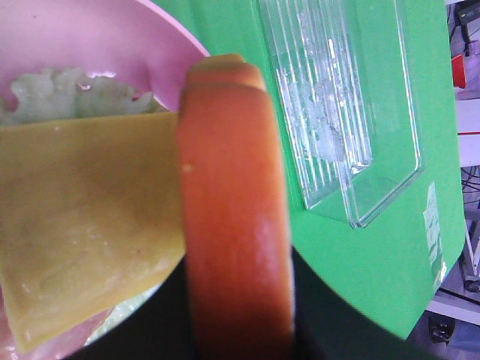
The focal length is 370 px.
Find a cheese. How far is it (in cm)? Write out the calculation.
Location: (92, 230)
Opposite edges: (83, 119), (95, 314)
Span in the image = √((95 - 83)² + (314 - 119)²) = 195 px
Real span ≈ 8.0 cm
Distance = focal length · real span / span in the image = 370 · 8.0 / 195 = 15.2 cm
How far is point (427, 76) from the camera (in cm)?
48.8
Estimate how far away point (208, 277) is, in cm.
6.6
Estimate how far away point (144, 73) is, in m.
0.19
